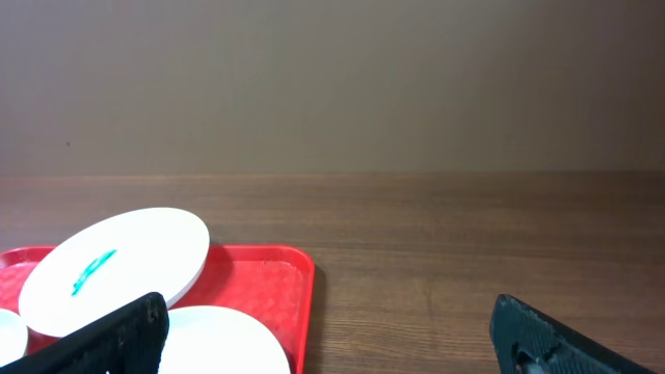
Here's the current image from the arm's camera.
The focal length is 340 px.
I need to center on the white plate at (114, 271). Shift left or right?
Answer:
left
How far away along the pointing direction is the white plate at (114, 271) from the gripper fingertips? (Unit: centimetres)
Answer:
22.8
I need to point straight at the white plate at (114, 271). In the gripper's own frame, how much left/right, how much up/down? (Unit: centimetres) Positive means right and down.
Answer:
[-24.3, 17.3]
